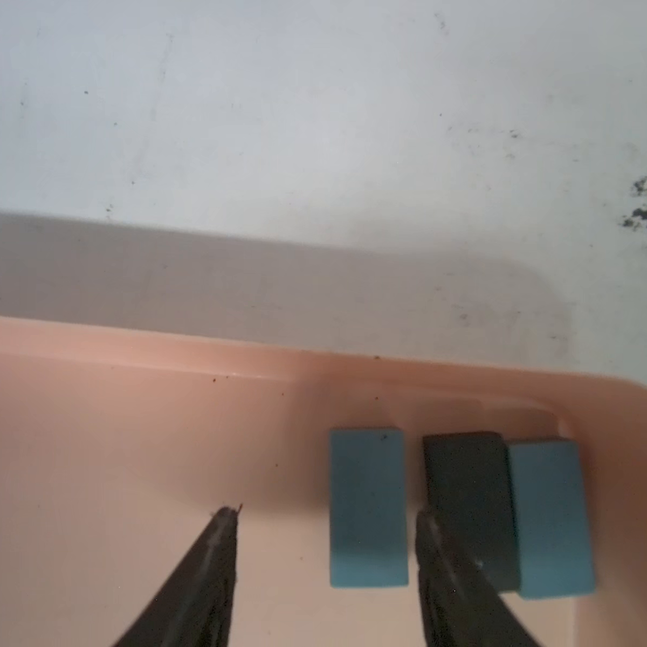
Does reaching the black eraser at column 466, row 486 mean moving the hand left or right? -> right
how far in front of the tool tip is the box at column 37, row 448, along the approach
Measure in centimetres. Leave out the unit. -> 3.1
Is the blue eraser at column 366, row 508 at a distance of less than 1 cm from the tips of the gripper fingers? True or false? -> False.
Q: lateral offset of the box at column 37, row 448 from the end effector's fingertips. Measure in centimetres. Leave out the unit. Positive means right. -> -10.2
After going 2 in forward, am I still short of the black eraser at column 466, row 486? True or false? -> False.
